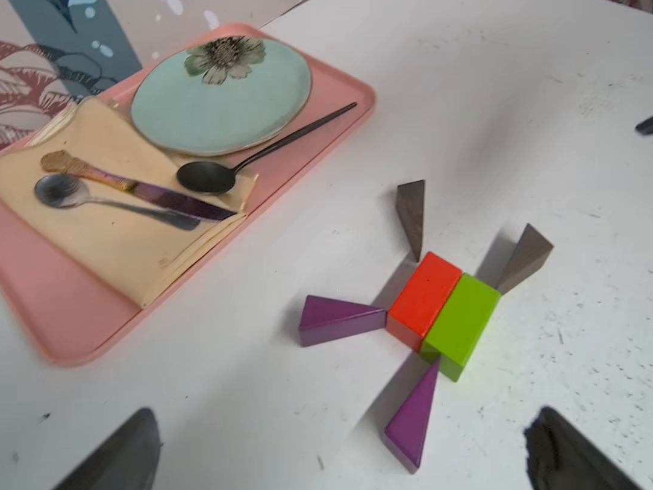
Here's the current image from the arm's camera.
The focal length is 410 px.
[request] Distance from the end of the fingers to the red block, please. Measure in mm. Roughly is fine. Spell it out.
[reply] Two hundred fifteen millimetres
